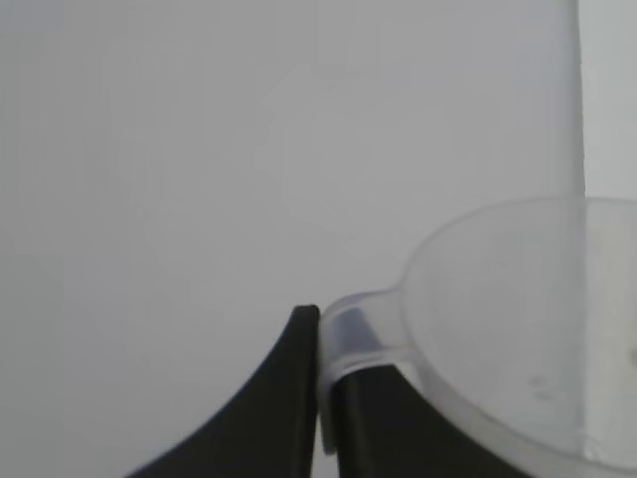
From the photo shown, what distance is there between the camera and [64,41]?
439 mm

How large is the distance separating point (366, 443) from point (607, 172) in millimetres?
521

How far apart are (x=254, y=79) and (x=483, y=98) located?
22.3 centimetres

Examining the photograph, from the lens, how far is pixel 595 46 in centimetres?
50.0

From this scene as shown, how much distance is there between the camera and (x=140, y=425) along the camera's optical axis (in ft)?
1.592

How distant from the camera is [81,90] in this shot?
17.52 inches

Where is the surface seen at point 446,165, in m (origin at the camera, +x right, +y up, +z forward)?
(0.119, 0.059, 0.503)

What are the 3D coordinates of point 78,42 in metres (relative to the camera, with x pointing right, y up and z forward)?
(-0.209, 0.156, 0.440)

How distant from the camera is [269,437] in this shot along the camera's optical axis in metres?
0.069

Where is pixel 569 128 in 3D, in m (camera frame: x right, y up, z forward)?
(0.245, 0.097, 0.518)

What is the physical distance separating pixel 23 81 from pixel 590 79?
1.702 feet

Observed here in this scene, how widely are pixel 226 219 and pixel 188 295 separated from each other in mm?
80

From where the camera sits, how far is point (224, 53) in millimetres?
462

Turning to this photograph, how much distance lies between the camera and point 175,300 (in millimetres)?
485

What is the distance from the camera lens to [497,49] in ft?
1.660

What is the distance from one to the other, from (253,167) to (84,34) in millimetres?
180

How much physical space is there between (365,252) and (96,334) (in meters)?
0.261

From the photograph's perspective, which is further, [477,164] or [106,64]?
[477,164]

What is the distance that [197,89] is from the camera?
461 millimetres
